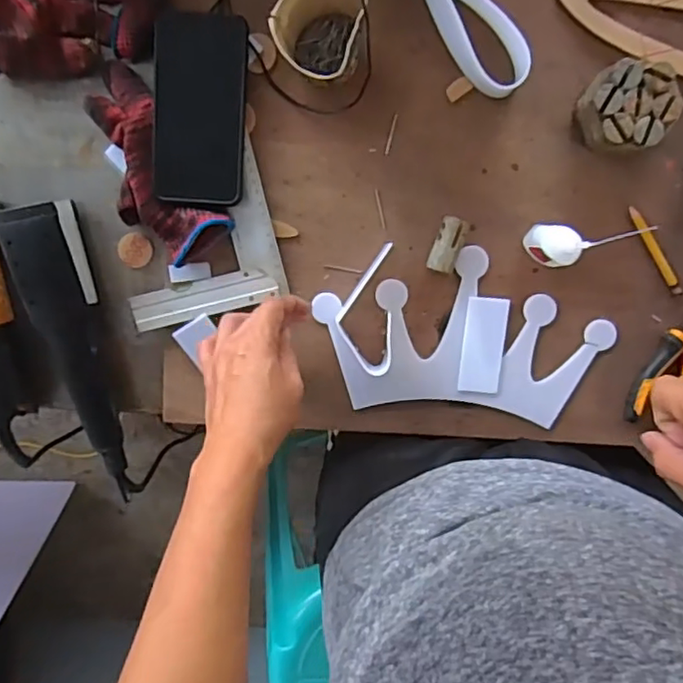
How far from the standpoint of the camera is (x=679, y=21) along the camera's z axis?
55.2 cm

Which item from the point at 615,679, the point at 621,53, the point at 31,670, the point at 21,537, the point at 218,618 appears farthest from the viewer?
the point at 21,537

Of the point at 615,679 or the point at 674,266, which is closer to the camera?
the point at 615,679

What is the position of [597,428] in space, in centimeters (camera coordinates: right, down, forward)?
(24.8, 8.4, 59.9)

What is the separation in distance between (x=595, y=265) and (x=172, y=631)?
471 millimetres

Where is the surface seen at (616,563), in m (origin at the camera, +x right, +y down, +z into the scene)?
(0.147, 0.119, 0.331)

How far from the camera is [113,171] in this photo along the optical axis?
1.937 ft

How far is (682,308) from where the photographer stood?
582 mm

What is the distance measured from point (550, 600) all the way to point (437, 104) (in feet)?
1.417

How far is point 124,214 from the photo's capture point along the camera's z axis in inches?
22.69

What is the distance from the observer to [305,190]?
581 millimetres

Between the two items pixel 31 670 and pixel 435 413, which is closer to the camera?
pixel 435 413

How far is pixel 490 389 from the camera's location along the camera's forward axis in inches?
23.69

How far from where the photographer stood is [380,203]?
58.3 cm

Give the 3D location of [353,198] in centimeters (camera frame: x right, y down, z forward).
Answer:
(1.1, -13.4, 58.2)

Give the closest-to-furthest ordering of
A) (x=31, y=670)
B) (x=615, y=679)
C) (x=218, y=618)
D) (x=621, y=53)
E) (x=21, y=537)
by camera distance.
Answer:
(x=615, y=679)
(x=218, y=618)
(x=621, y=53)
(x=31, y=670)
(x=21, y=537)

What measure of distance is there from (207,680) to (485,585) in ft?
0.580

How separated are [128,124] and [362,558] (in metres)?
0.428

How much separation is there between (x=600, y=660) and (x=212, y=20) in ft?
1.732

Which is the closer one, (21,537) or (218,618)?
(218,618)

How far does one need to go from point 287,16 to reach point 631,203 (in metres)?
0.352

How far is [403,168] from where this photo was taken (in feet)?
1.888

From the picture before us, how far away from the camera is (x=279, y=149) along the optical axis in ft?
1.887
